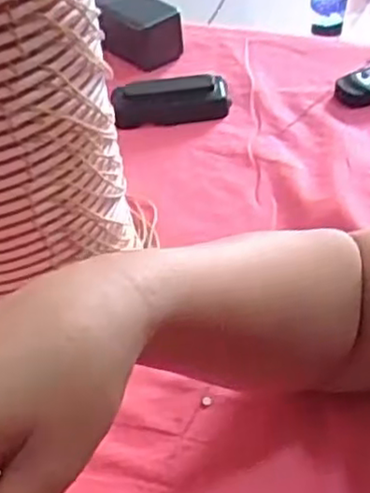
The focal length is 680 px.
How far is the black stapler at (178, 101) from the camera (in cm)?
62.0
